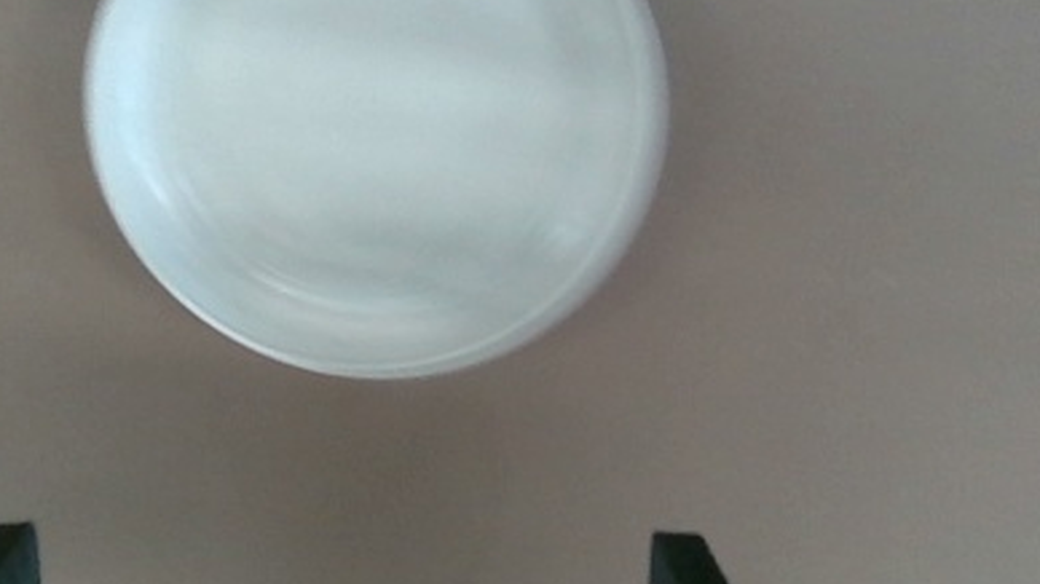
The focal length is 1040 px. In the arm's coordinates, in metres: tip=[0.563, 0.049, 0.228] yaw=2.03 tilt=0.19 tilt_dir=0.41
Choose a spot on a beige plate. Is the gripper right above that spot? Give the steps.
Beige plate: at (376, 97)
Where the gripper would land: (391, 145)
Offset right in the picture ≈ -0.005 m
Offset up in the picture ≈ 0.018 m
Picture right, in the arm's axes = (cos(yaw), sin(yaw)) = (cos(2.03), sin(2.03)) = (-0.443, 0.896)
Picture up, in the arm's axes = (-sin(yaw), cos(yaw)) = (-0.896, -0.443)
Move = offset right × picture right + offset up × picture up = -0.005 × (-0.443, 0.896) + 0.018 × (-0.896, -0.443) = (-0.014, -0.012) m
Goal = tip + move = (0.563, 0.049) + (-0.014, -0.012) = (0.549, 0.037) m
Distance to move = √((-0.014)² + (-0.012)²) = 0.018 m
Lined up (within 0.02 m)? 0.018 < 0.02, so yes
